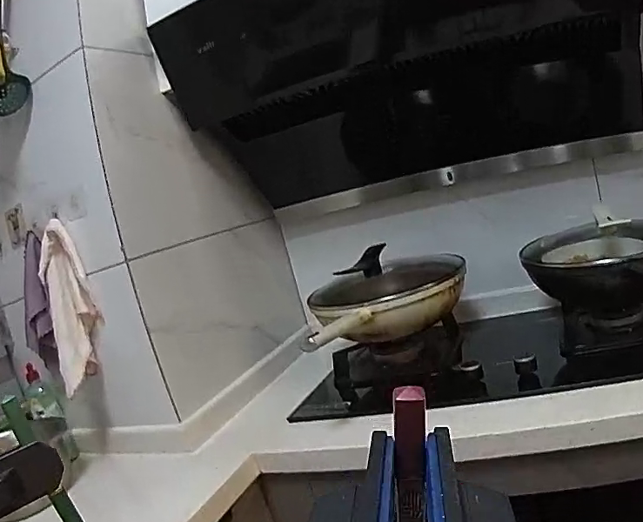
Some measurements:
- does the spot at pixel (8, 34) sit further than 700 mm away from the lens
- Yes
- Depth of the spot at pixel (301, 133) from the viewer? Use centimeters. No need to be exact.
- About 117 cm
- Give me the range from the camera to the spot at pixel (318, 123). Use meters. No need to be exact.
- About 1.14 m
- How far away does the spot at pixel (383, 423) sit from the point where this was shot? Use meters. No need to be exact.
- About 0.82 m
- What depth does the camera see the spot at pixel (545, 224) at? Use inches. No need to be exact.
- About 45 in
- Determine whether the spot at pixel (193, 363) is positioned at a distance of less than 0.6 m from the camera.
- No
